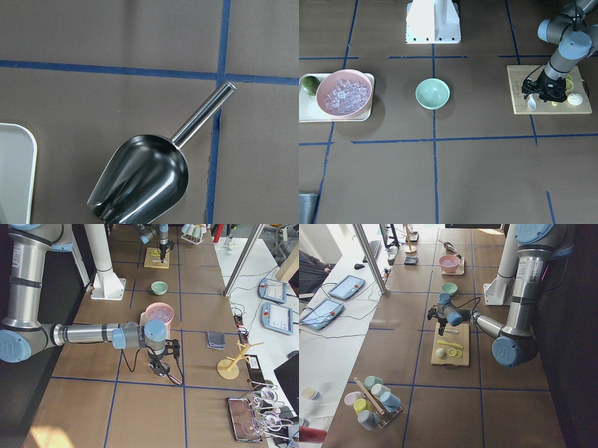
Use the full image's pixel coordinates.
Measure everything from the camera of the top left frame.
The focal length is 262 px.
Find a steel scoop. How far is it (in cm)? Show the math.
Pixel: (142, 186)
Edges: (102, 220), (235, 88)
Size in pixels = sqrt((235 - 102)^2 + (220 - 88)^2) = 187 px
Real size ≈ 23.6 cm
Distance = focal length * real size / size in pixels = 262 * 23.6 / 187 = 33.1 cm
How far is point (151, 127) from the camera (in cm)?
36.0
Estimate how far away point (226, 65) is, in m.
0.355
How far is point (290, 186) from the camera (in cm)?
34.6
